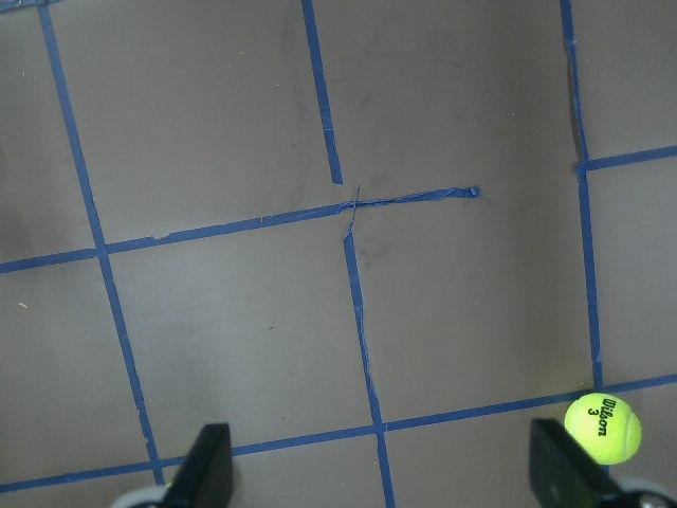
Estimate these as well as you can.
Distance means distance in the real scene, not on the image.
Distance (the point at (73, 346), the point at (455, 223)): 16.2 inches.
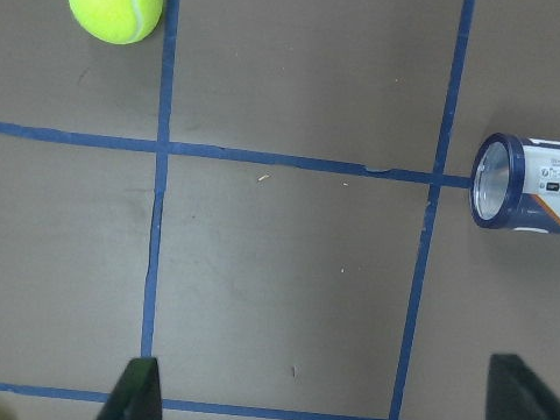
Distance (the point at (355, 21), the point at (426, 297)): 9.8 inches.
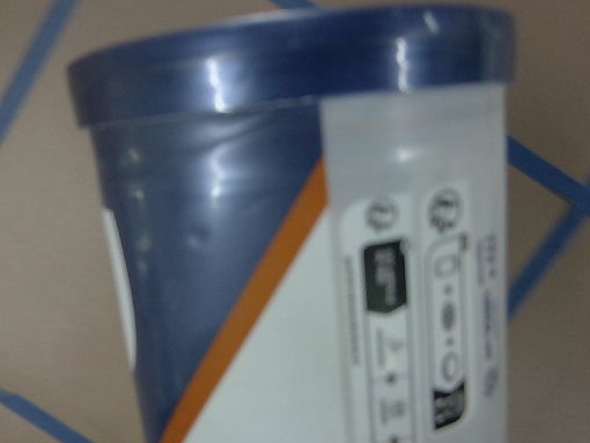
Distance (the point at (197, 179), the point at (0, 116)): 7.7 inches.
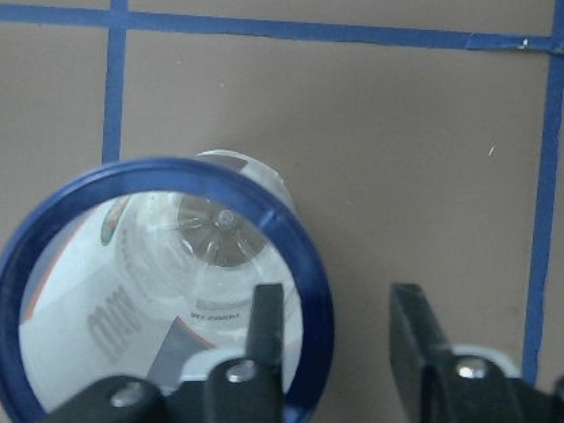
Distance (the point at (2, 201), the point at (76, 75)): 3.2 inches.
